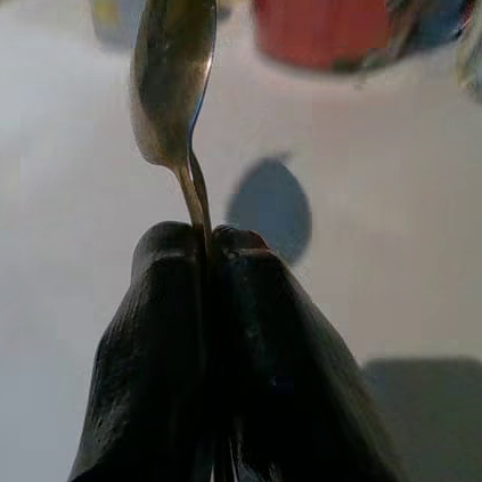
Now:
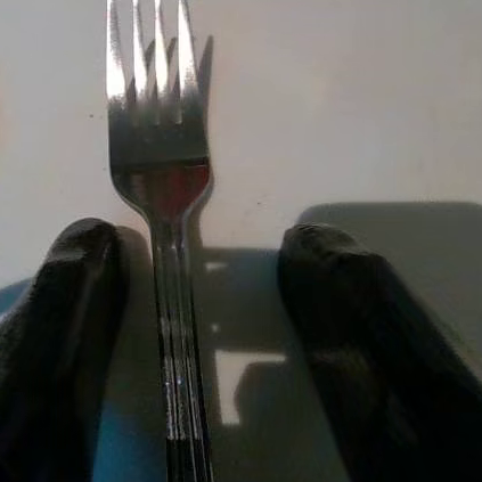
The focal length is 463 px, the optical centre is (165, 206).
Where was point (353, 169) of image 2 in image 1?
[436, 298]
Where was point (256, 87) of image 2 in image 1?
[364, 242]
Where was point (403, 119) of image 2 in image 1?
[466, 266]
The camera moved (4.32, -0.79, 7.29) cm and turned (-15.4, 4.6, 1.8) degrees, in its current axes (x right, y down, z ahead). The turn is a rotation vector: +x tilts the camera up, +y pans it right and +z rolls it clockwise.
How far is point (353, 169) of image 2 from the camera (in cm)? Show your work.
Match in image 1: (436, 298)
Lens distortion: small
With the camera's turn undone = (436, 298) rotated by (15.4, -4.6, -1.8) degrees = (386, 164)
Parallax in x = 386 - 353 = 33 px
Pixels from centre = 386 - 165 = 221 px
Depth = (focal length · move right - pixels from centre · move ahead) / parallax = (463 · 4.32 - 221 · 7.29) / 33 = (2000.16 - 1611.09) / 33 = 389.07 / 33 = 11.8 cm
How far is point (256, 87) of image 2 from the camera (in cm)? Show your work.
Match in image 1: (364, 242)
Lens distortion: small
With the camera's turn undone = (364, 242) rotated by (15.4, -4.6, -1.8) degrees = (323, 111)
Parallax in x = 323 - 256 = 67 px
Pixels from centre = 323 - 165 = 158 px
Depth = (focal length · move right - pixels from centre · move ahead) / parallax = (463 · 4.32 - 158 · 7.29) / 67 = (2000.16 - 1151.82) / 67 = 848.34 / 67 = 12.7 cm
